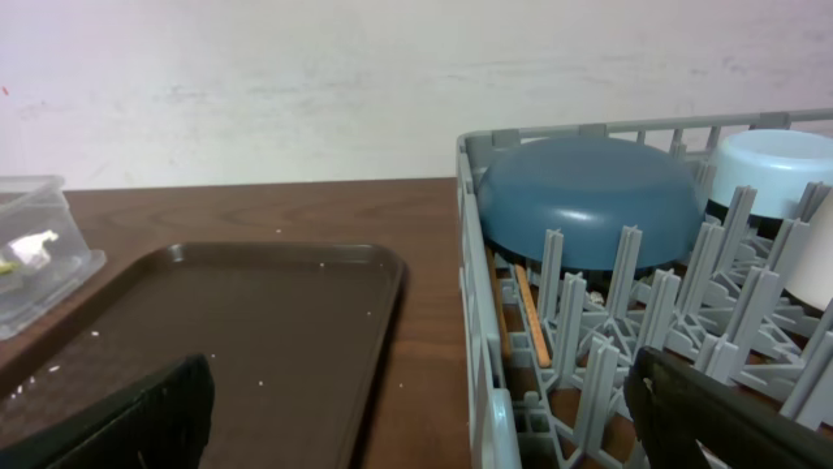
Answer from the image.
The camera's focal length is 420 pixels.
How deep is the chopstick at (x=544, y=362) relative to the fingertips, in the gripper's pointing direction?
About 14.9 cm.
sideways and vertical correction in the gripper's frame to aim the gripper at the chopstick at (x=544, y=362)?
Right by 8.7 cm / down by 12.4 cm.
